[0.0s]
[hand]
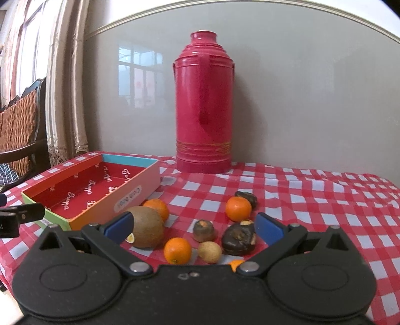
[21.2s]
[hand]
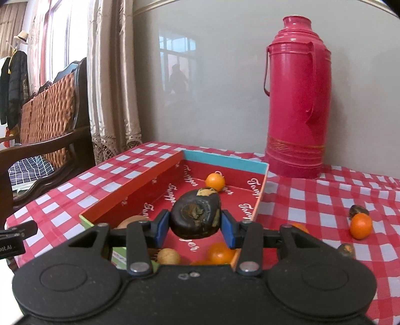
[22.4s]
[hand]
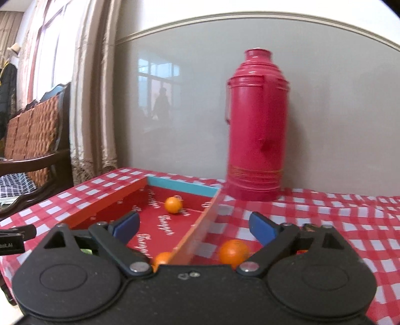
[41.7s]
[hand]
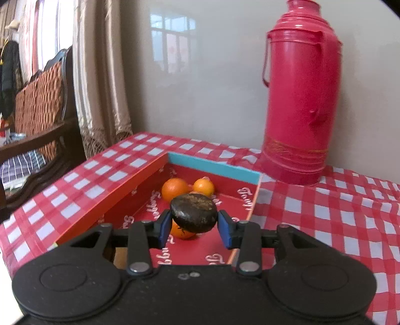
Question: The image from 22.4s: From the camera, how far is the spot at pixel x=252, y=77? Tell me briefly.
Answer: It's roughly 0.346 m from the lens.

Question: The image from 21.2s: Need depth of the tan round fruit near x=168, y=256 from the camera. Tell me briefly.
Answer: Roughly 0.164 m from the viewpoint.

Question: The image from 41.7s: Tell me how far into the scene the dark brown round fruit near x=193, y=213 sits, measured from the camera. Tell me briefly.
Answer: The depth is 0.121 m.

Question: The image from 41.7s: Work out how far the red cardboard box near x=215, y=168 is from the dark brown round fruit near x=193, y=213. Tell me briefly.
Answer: The distance is about 0.180 m.

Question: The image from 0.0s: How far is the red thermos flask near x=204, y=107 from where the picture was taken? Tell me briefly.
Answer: Approximately 0.371 m.

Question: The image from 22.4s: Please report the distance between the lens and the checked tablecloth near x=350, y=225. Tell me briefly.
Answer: 0.277 m or so.

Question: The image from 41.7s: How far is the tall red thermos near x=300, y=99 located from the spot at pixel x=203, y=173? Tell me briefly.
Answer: The distance is about 0.205 m.

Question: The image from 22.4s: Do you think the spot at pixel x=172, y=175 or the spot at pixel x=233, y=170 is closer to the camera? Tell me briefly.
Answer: The spot at pixel x=233, y=170 is closest.

